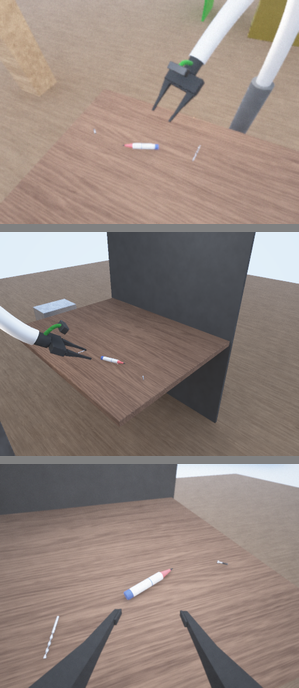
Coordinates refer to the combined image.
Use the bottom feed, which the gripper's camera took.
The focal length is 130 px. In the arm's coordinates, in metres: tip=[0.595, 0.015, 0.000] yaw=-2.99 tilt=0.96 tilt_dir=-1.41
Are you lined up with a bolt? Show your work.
Bolt: pixel (222, 563)
Going straight down, the gripper lands at: (150, 634)
Gap right in the image: about 0.167 m
Gap up in the image: about 0.169 m
Image right, in the arm's axes = (cos(yaw), sin(yaw)) = (cos(-2.99), sin(-2.99)) = (-0.989, -0.151)
Image up, in the arm's axes = (-sin(yaw), cos(yaw)) = (0.151, -0.989)
Move = gap right * image right + gap up * image up = 0.167 * (-0.989, -0.151) + 0.169 * (0.151, -0.989) = (-0.140, -0.192) m
Target = tip + move = (0.595, 0.015) + (-0.140, -0.192) = (0.455, -0.177) m
Length of the move = sqrt((-0.140)^2 + (-0.192)^2) = 0.238 m
Lined up (within 0.02 m)? 0.238 >= 0.02, so no
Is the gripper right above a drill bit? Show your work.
Drill bit: pixel (51, 636)
Going straight down, the gripper lands at: (150, 634)
Gap right in the image: about -0.152 m
Gap up in the image: about -0.007 m
Image right, in the arm's axes = (cos(yaw), sin(yaw)) = (cos(-2.99), sin(-2.99)) = (-0.989, -0.151)
Image up, in the arm's axes = (-sin(yaw), cos(yaw)) = (0.151, -0.989)
Move = gap right * image right + gap up * image up = -0.152 * (-0.989, -0.151) + (-0.007) * (0.151, -0.989) = (0.149, 0.030) m
Target = tip + move = (0.595, 0.015) + (0.149, 0.030) = (0.744, 0.045) m
Length of the move = sqrt(0.149^2 + 0.030^2) = 0.152 m
Lined up (within 0.02 m)? 0.152 >= 0.02, so no
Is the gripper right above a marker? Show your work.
Marker: pixel (145, 584)
Going straight down, the gripper lands at: (150, 634)
Gap right in the image: about -0.013 m
Gap up in the image: about 0.088 m
Image right, in the arm's axes = (cos(yaw), sin(yaw)) = (cos(-2.99), sin(-2.99)) = (-0.989, -0.151)
Image up, in the arm's axes = (-sin(yaw), cos(yaw)) = (0.151, -0.989)
Move = gap right * image right + gap up * image up = -0.013 * (-0.989, -0.151) + 0.088 * (0.151, -0.989) = (0.026, -0.085) m
Target = tip + move = (0.595, 0.015) + (0.026, -0.085) = (0.621, -0.070) m
Length of the move = sqrt(0.026^2 + (-0.085)^2) = 0.089 m
Lined up (within 0.02 m)? 0.089 >= 0.02, so no
